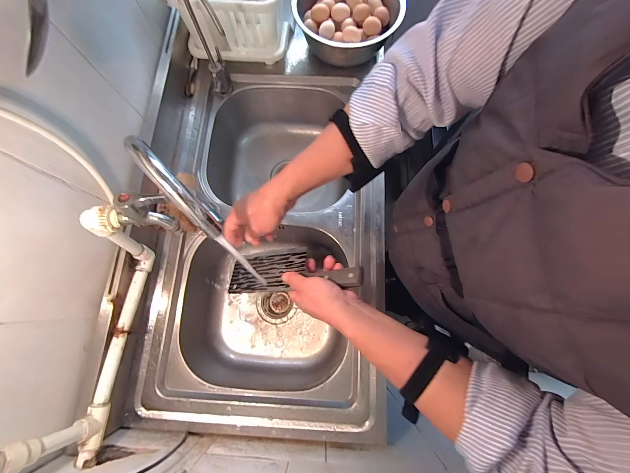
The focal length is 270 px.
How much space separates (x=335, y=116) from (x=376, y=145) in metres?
0.067

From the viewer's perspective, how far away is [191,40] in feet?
2.109

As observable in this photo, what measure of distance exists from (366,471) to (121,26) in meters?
0.869

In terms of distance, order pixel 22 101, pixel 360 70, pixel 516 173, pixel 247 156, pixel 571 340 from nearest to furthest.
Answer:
pixel 571 340 < pixel 516 173 < pixel 22 101 < pixel 360 70 < pixel 247 156

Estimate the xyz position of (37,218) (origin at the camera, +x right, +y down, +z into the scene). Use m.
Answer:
(-0.387, -0.025, 0.382)

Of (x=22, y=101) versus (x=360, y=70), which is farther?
(x=360, y=70)

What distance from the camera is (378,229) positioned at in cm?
59.3

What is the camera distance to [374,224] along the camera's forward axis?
23.59 inches

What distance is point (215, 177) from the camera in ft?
2.572

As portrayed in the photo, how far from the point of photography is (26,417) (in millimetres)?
406

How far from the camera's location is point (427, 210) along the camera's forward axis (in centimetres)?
37.3

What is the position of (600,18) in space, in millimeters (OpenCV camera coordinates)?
(159, -121, 152)

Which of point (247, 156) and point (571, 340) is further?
point (247, 156)

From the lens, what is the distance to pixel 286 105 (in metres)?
0.756

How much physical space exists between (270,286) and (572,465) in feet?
1.321

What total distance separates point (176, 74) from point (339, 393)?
831mm

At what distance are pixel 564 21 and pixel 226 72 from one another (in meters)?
0.688

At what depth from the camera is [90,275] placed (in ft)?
1.504

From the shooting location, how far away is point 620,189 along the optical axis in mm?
142

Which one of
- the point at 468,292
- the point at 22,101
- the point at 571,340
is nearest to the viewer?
the point at 571,340

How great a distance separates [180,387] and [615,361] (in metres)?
0.607

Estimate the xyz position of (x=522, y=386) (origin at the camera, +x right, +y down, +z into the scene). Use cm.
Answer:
(21.4, 15.4, 28.2)

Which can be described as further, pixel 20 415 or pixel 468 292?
pixel 20 415
